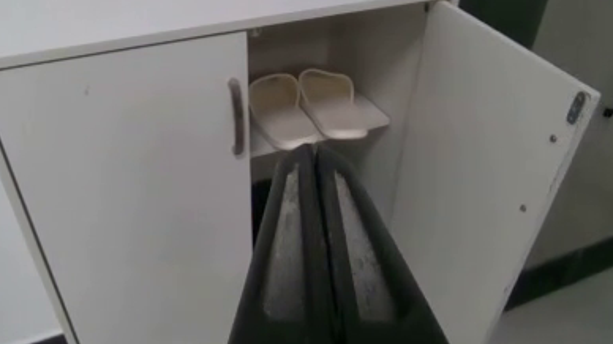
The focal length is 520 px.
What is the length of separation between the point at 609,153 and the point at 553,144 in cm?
56.6

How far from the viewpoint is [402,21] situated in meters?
0.694

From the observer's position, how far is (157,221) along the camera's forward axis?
0.588 meters

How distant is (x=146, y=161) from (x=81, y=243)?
120mm

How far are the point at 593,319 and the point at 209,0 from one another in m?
1.252

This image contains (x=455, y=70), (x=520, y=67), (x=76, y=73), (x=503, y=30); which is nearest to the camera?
(x=76, y=73)

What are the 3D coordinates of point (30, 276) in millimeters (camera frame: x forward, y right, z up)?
(902, -495, -189)

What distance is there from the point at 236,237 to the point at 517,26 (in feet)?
1.548

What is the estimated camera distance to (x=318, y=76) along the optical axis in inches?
31.12

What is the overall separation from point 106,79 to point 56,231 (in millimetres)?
179

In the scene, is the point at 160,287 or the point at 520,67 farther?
the point at 160,287

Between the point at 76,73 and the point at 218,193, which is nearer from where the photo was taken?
the point at 76,73

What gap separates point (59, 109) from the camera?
45.9 cm

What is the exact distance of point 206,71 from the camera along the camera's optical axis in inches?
20.09

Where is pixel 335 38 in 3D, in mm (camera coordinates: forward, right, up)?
(879, 48, 222)

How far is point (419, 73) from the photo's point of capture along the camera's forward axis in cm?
69.9

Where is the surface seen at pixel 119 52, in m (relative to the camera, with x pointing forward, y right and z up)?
(0.458, -0.167, 0.106)

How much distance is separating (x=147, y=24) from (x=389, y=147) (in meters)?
0.437

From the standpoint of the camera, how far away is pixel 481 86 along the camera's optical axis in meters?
0.608

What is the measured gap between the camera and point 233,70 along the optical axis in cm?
52.3

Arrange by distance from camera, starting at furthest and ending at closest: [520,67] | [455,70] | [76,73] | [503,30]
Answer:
[503,30] → [455,70] → [520,67] → [76,73]

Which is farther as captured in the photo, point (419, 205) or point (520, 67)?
point (419, 205)

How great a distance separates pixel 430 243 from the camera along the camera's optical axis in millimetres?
778
